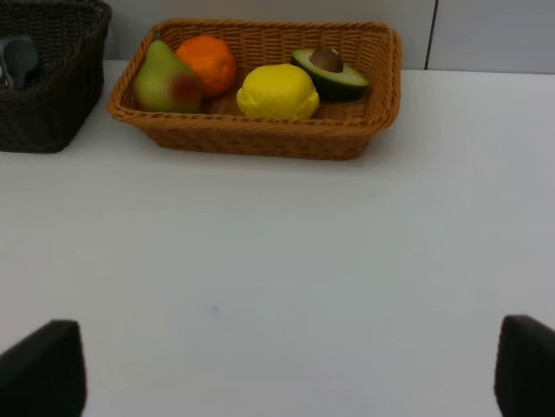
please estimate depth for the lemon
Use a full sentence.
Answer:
Relative to the camera, the lemon sits at a depth of 0.530 meters.
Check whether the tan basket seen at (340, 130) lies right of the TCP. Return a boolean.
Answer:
true
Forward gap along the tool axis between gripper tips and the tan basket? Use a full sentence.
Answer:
Only counting the approach direction, the tan basket is forward of the fingertip plane by 0.380 meters.
